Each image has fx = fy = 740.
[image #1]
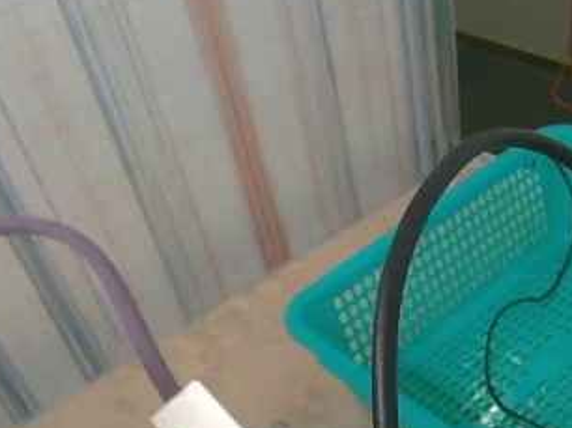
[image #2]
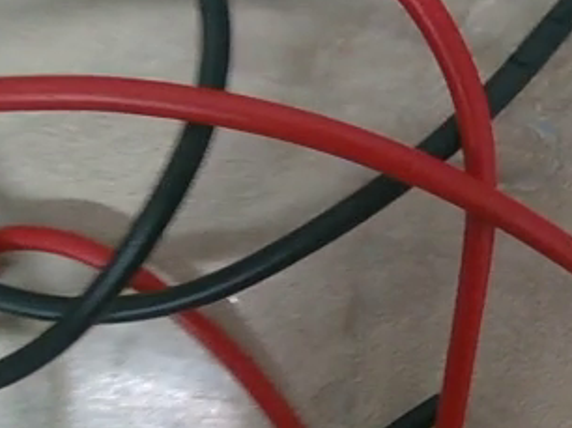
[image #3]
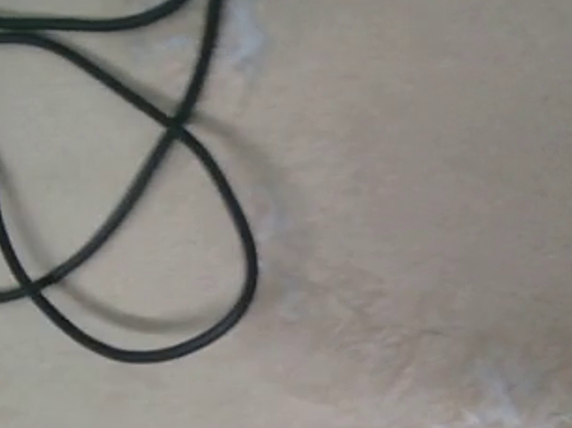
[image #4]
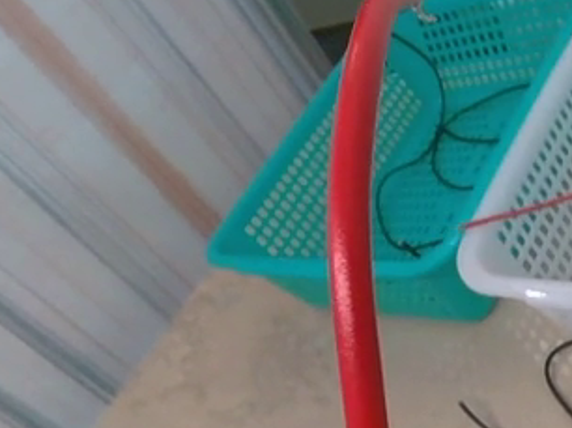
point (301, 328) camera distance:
665 mm
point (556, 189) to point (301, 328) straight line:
274 mm
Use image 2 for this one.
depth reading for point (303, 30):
89 mm
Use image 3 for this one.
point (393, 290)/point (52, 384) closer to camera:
Point (393, 290)
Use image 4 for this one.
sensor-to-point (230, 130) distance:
941 mm
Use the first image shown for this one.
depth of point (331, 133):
826 mm
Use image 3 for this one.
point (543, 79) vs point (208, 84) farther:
Point (208, 84)
